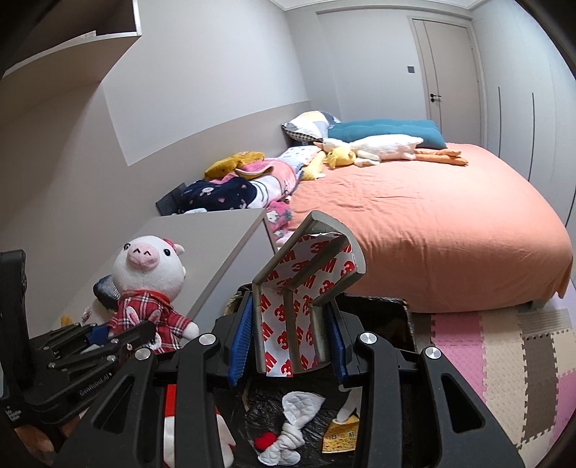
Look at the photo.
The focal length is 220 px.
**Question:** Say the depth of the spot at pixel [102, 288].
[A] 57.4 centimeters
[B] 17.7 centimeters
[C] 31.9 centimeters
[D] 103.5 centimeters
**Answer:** [C]

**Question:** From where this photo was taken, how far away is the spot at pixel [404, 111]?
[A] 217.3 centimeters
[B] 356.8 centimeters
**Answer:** [A]

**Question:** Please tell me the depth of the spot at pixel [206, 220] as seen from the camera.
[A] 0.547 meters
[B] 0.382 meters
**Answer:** [A]

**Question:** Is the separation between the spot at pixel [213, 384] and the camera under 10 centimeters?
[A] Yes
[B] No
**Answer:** [A]

